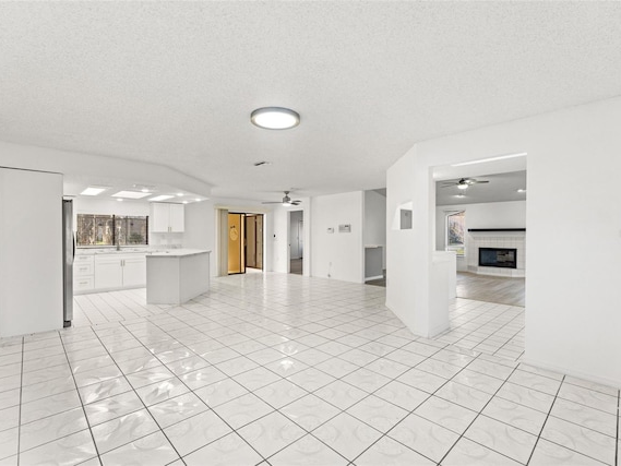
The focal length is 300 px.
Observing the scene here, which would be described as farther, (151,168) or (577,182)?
(151,168)

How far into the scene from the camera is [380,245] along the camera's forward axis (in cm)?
962

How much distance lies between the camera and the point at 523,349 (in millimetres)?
3506

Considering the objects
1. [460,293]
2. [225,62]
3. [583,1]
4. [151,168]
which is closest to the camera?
[583,1]

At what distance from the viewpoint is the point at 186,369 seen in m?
2.95

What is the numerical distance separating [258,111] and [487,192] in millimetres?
8037

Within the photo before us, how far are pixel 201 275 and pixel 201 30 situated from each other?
5.69m

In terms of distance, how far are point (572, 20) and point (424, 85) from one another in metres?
0.92

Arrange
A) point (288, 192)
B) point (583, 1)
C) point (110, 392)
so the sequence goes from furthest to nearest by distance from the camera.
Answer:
point (288, 192)
point (110, 392)
point (583, 1)

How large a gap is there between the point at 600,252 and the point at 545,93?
148 centimetres

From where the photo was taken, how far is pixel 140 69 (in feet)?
7.05

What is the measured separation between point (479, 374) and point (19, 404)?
3905 mm

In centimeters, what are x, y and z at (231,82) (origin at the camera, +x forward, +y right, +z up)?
(233, -61, 116)

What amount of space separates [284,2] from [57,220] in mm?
4437

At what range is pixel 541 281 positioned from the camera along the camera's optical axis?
3.01 meters

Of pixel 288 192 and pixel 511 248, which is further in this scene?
pixel 511 248

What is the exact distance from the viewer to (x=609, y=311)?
2655 millimetres

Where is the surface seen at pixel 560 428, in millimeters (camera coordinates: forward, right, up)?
(2068, 1699, -1329)

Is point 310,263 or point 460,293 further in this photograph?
point 310,263

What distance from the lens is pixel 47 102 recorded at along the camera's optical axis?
107 inches

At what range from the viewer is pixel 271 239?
10.9 metres

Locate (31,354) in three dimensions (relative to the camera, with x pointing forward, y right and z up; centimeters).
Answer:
(331, -308, -133)

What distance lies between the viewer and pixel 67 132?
350 centimetres
